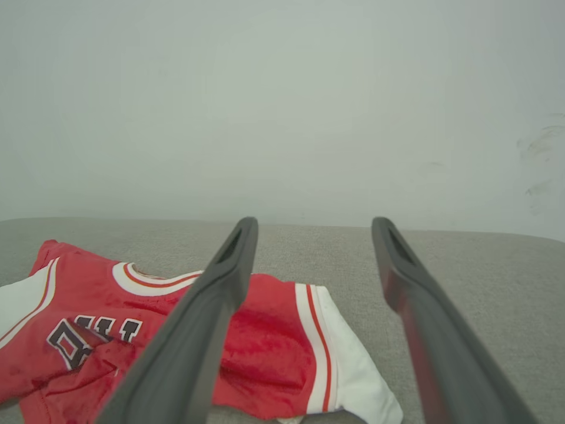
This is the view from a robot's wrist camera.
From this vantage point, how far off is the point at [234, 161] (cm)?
Estimated at 63.0 centimeters.

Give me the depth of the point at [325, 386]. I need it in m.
I'd estimate 0.193 meters.

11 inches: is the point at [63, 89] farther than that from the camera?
Yep.

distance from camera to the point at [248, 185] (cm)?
It's roughly 64.5 centimeters from the lens.

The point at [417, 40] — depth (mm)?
Roughly 464 millimeters from the viewpoint.

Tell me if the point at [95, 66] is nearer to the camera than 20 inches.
Nope.

